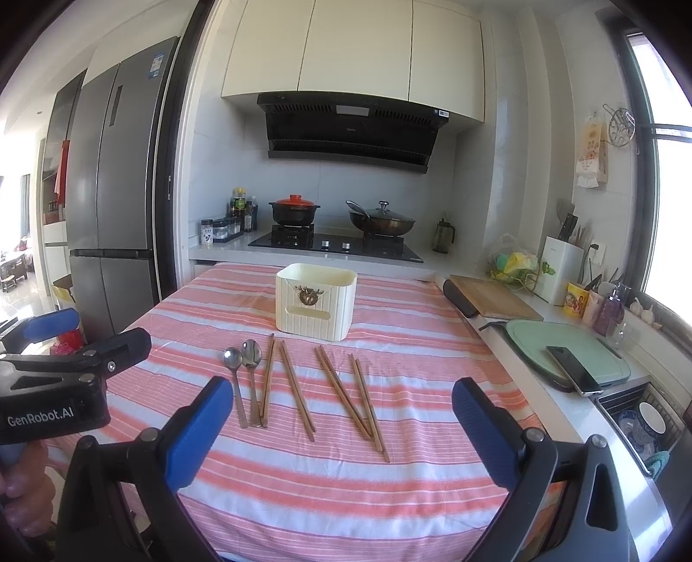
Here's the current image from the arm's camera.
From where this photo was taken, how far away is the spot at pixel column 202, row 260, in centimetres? 102.5 cm from the camera.
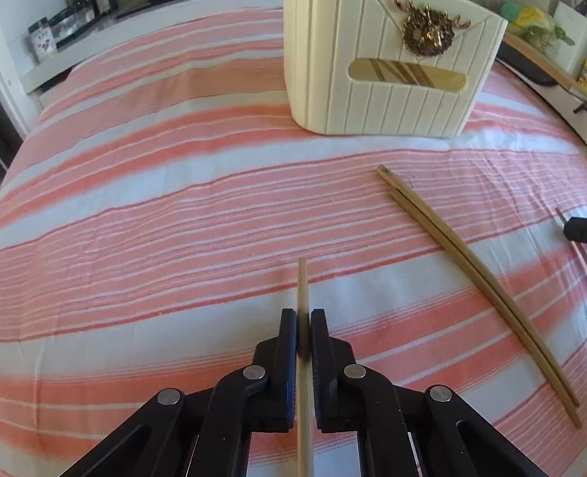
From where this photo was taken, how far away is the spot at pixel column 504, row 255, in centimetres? 14.8 cm from the camera.
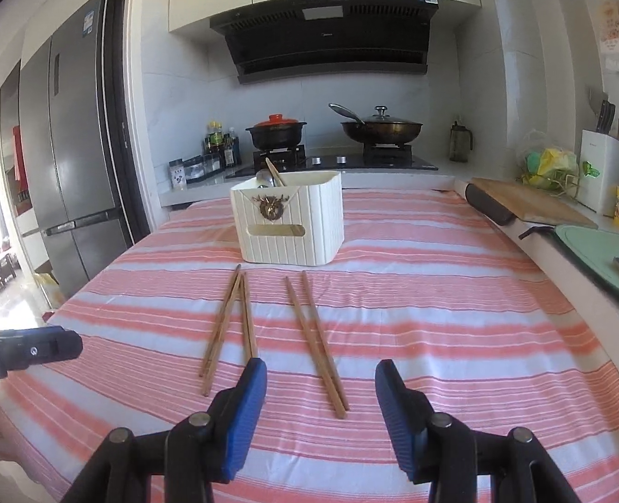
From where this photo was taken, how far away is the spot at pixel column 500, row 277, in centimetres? 35.6 cm from the camera.
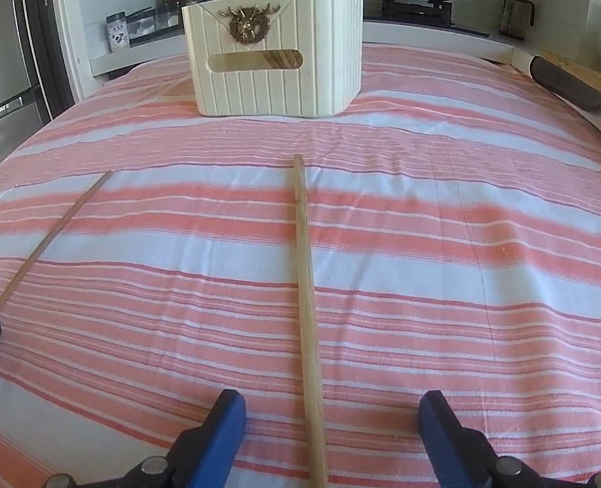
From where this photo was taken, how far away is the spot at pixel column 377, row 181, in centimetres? 22.6 cm from the camera.
